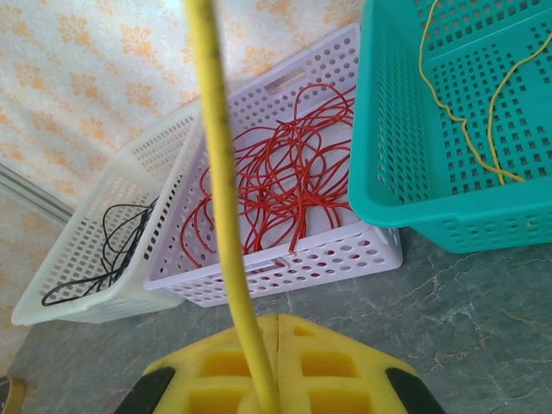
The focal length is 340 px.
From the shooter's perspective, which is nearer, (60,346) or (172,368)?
(172,368)

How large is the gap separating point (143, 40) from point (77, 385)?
50.0 centimetres

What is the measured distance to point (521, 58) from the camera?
0.34 meters

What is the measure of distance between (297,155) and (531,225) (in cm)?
29.0

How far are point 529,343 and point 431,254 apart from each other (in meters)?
0.09

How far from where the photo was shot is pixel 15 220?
0.76m

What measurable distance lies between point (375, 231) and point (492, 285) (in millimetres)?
91

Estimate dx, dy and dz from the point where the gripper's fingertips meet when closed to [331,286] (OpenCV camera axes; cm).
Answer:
(4.8, 4.1, 21.9)

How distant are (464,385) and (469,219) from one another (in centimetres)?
11.8

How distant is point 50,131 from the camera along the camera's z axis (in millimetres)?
660

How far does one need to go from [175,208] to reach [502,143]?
34.2cm

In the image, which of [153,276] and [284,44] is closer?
[153,276]

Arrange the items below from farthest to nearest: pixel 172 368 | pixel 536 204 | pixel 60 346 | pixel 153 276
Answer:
pixel 60 346
pixel 153 276
pixel 536 204
pixel 172 368

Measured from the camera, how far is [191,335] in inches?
15.04

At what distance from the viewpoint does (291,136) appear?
1.576 ft

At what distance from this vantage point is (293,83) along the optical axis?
1.651 feet

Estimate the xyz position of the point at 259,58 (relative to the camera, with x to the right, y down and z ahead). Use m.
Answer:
(-0.031, -0.221, 0.510)

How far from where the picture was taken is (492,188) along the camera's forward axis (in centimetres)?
16.6

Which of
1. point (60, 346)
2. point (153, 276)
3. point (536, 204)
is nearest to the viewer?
point (536, 204)

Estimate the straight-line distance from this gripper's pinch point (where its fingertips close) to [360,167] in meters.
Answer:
0.16

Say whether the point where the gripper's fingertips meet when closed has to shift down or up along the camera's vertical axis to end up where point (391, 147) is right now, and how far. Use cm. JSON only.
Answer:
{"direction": "up", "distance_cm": 8.1}

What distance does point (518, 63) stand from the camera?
1.092 feet

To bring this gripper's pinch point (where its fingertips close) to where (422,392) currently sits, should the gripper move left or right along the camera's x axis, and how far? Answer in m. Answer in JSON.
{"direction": "right", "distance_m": 0.024}

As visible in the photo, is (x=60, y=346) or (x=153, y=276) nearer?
(x=153, y=276)

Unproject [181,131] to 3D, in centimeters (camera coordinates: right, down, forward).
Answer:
(-17.0, -12.6, 58.3)

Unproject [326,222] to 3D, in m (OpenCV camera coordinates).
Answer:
(0.050, 0.019, 0.359)

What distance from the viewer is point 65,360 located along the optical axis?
1.652ft
